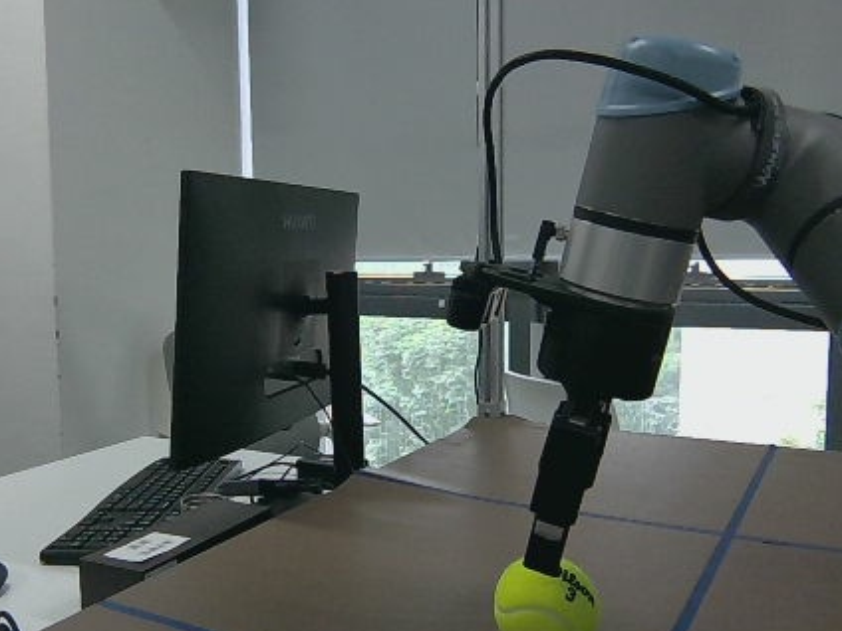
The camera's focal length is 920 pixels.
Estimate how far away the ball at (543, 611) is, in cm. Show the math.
Actual size ≈ 6.7 cm
Opposite edges: (495, 611), (600, 611)
Size in the image = 600 - 495 = 105 px
Distance from the camera = focal length * actual size / size in the image = 920 * 6.7 / 105 = 58.7 cm
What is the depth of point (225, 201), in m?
1.00
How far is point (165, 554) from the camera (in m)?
0.91
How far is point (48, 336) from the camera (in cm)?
224.3
